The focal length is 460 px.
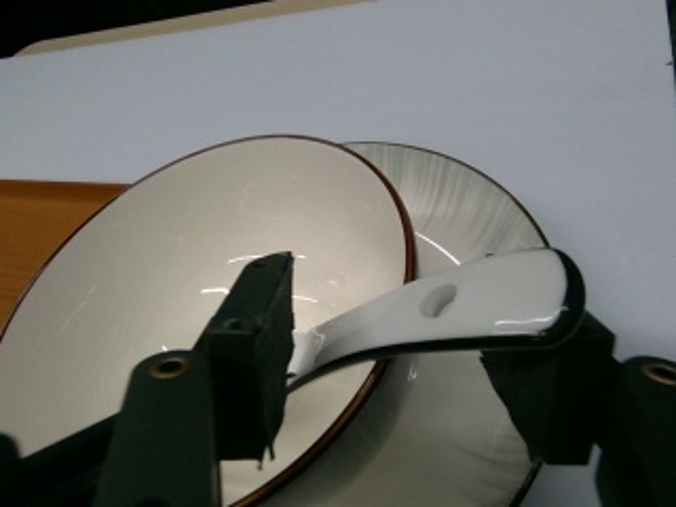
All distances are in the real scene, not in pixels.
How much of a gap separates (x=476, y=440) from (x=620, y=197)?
123 mm

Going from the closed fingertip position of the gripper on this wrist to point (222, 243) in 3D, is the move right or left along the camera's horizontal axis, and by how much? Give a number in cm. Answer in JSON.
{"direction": "left", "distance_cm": 5.1}

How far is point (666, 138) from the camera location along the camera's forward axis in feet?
0.658

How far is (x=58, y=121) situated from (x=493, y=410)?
43.7 centimetres

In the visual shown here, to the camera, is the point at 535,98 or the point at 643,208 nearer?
the point at 643,208

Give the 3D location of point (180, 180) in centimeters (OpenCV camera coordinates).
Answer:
(-5.3, -2.5, 15.6)

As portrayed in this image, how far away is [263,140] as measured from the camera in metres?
0.150

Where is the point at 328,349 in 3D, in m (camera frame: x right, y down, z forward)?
(-0.002, 0.018, 0.085)

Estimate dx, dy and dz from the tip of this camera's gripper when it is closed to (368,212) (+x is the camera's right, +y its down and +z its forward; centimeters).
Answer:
(-0.1, -1.8, 2.0)

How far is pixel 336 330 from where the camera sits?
0.301 feet

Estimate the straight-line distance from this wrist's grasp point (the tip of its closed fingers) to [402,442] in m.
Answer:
0.057

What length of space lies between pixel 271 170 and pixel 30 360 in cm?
8.9

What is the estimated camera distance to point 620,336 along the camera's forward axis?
15.3 centimetres

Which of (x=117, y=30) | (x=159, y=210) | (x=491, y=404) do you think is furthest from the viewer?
(x=117, y=30)

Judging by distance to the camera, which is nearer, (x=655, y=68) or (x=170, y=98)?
(x=655, y=68)

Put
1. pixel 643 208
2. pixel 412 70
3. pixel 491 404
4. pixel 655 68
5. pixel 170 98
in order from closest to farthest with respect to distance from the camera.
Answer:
pixel 491 404, pixel 643 208, pixel 655 68, pixel 412 70, pixel 170 98

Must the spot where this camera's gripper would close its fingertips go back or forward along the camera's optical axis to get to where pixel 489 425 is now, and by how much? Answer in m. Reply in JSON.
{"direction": "forward", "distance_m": 0.019}

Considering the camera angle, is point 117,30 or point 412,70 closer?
point 412,70

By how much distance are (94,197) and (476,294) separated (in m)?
0.283

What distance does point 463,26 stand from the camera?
311 mm

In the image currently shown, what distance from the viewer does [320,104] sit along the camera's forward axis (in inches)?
11.74

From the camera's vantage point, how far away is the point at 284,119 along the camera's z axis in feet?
0.979

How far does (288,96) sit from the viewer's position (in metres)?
0.317

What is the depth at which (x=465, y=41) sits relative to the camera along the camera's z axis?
29.8 centimetres

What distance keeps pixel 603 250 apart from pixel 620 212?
0.070ft

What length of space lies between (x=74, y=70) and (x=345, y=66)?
0.338 m

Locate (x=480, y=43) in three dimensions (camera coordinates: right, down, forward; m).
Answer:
(0.091, -0.134, 0.292)
